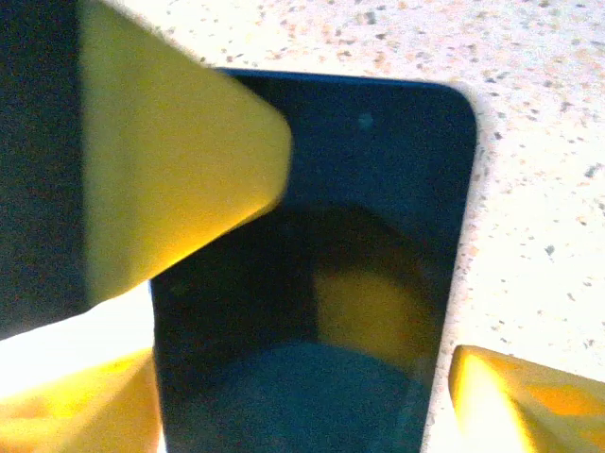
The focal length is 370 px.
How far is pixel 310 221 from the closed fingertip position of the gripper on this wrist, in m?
0.080

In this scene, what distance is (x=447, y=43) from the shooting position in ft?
0.438

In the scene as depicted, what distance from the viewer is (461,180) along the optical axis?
14.3 cm

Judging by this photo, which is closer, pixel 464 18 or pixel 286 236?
pixel 464 18

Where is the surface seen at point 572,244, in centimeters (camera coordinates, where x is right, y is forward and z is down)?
(10.2, 13.9, 0.6)

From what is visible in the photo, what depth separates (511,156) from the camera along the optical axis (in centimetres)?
13.7

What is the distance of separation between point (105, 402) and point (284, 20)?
14.2 centimetres

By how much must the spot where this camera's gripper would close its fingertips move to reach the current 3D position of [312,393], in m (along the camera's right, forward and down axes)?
(0.003, 0.091, 0.047)

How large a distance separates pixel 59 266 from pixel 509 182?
0.477 ft

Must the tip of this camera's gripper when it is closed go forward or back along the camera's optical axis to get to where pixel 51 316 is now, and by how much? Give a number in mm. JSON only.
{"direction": "back", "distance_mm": 47}

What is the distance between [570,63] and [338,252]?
0.109 metres

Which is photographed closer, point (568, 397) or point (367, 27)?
point (568, 397)

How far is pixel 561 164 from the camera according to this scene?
0.134m

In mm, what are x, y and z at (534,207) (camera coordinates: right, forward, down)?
(88, 139, -9)

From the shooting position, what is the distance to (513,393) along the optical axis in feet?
0.220

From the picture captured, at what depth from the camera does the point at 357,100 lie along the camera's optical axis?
150 millimetres

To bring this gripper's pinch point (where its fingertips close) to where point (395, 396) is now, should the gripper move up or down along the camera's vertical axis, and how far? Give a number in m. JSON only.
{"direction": "down", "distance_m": 0.044}

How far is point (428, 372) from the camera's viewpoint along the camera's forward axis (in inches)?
6.51

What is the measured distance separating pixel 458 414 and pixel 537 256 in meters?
0.083

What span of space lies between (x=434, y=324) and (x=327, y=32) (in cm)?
12.7

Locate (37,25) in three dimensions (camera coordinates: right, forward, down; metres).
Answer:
(-0.025, 0.034, -0.019)

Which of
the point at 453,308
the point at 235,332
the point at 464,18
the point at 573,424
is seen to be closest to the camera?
the point at 573,424

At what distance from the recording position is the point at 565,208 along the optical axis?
0.137 metres

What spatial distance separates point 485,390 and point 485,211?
0.281 ft

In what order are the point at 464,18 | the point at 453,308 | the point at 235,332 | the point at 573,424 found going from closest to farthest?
the point at 573,424 → the point at 464,18 → the point at 453,308 → the point at 235,332

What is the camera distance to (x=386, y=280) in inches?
6.42

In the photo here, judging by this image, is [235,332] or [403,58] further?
[235,332]
